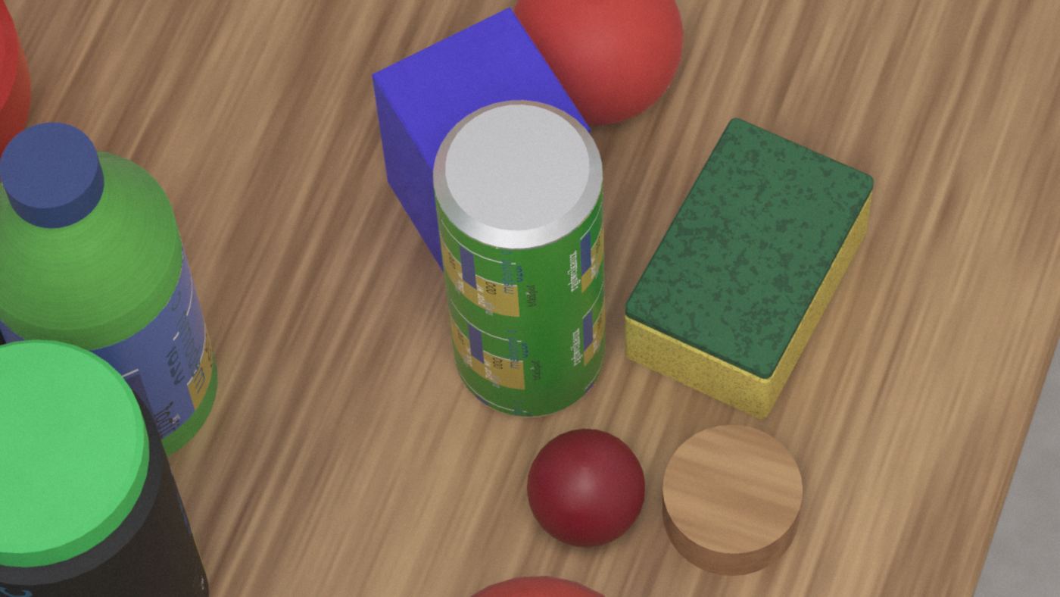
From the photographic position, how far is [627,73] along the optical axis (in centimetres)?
106.1

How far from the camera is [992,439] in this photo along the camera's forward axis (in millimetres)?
1043

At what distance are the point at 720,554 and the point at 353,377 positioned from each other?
0.148 metres

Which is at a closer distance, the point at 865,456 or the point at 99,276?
the point at 99,276

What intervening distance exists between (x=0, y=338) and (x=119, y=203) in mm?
136

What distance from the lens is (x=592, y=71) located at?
3.474 feet

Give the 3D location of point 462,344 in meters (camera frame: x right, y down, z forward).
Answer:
(-0.023, 0.015, 1.021)

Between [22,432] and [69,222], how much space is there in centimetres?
6.9

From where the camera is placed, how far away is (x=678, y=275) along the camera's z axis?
103.1 cm

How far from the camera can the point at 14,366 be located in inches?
35.84

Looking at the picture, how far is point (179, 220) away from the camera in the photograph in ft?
3.580

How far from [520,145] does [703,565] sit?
16.8 cm

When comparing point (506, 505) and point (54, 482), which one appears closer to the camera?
point (54, 482)

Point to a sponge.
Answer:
(747, 267)

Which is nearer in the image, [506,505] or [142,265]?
[142,265]

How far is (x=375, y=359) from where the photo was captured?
106.4 cm

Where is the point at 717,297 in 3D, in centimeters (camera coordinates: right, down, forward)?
(6.4, 0.0, 102.7)

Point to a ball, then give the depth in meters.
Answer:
(586,488), 0.998 meters

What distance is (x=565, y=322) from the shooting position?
0.990m
